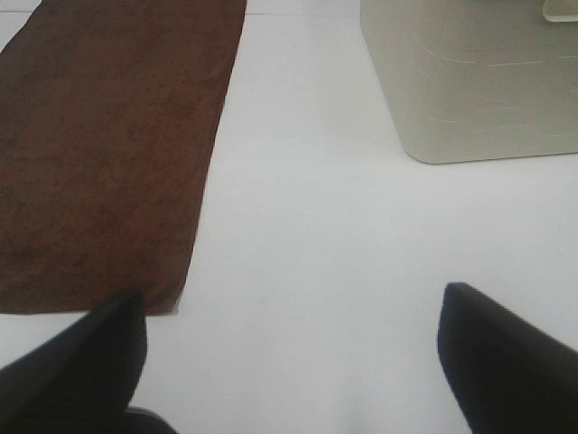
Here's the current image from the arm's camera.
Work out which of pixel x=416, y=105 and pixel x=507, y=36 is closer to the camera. Pixel x=507, y=36, I think.
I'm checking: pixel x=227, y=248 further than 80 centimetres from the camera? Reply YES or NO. NO
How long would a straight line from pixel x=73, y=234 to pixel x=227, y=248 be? Close to 11.6 centimetres.
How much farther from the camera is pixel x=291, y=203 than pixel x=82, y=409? Pixel x=291, y=203 sits 29.0 centimetres further back.
